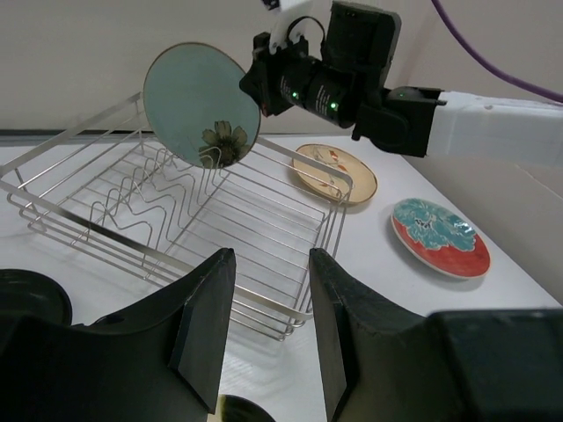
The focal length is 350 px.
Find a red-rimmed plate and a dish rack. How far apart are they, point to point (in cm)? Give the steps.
Red-rimmed plate: at (436, 235), depth: about 71.6 cm
Dish rack: at (110, 195), depth: about 54.3 cm
Difference across the image: about 59.9 cm
Depth difference = 71.6 - 54.3 = 17.3 cm
Distance = sqrt(difference across the image^2 + depth difference^2) = sqrt(59.9^2 + 17.3^2) = 62.3 cm
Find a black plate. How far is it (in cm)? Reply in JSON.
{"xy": [30, 292], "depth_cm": 38.8}
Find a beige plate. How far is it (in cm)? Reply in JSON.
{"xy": [331, 156], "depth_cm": 81.1}
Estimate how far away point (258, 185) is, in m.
0.673
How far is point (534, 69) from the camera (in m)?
0.700
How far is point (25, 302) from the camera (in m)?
0.382
